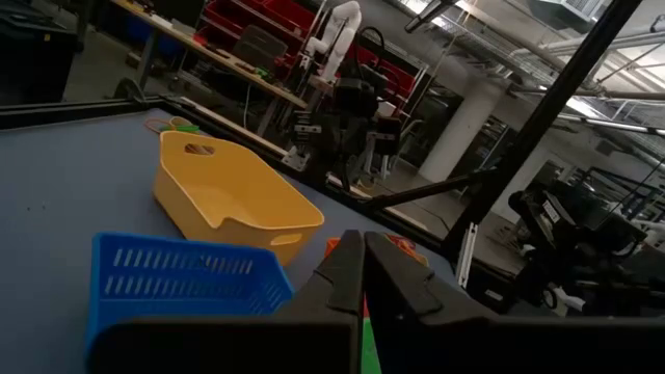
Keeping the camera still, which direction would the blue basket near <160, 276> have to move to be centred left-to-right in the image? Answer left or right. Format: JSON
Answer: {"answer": "right"}
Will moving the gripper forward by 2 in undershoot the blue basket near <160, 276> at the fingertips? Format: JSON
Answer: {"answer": true}
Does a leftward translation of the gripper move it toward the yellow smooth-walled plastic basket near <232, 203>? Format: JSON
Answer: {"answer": true}
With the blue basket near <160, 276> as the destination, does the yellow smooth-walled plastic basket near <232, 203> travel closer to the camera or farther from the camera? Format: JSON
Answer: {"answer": "closer"}
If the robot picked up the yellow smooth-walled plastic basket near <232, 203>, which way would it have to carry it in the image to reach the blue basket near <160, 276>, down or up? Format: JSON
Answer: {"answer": "down"}
